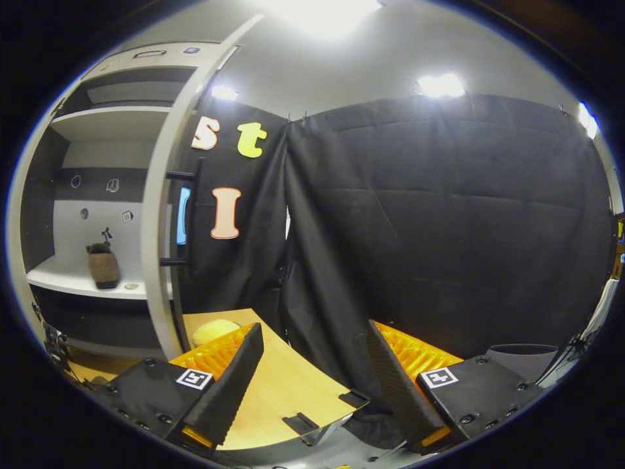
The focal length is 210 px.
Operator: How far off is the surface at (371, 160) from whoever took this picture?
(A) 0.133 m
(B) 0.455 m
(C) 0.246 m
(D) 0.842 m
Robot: D
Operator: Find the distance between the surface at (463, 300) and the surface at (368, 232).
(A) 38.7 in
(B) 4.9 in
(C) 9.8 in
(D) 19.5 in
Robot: D
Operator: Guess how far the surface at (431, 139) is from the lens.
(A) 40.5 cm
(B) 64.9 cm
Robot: B
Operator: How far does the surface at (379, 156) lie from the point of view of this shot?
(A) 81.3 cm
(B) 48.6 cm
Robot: A
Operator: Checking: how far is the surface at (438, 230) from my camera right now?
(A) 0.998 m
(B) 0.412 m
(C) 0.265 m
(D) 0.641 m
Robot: D
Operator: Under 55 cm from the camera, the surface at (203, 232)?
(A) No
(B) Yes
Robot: A
